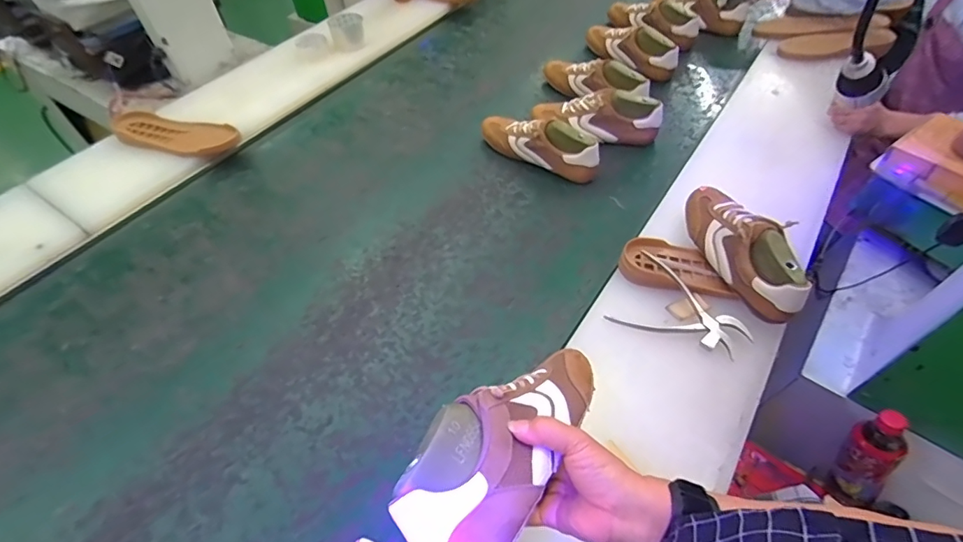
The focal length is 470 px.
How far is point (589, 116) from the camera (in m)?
0.997
